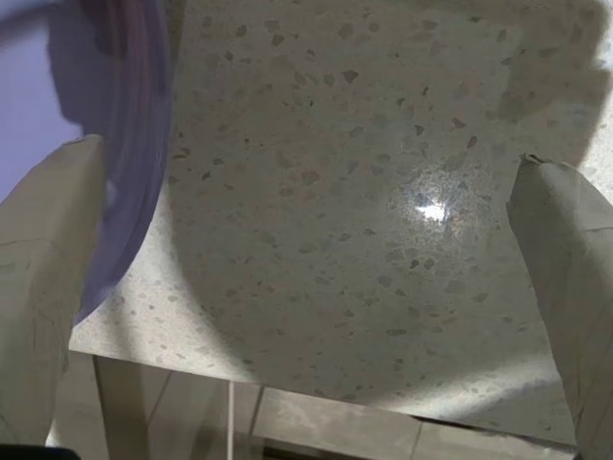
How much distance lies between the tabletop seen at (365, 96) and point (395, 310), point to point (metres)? 0.066 m.
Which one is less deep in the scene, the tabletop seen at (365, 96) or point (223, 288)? The tabletop seen at (365, 96).
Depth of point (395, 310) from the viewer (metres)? 0.179 m.
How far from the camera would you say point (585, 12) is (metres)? 0.128 m.
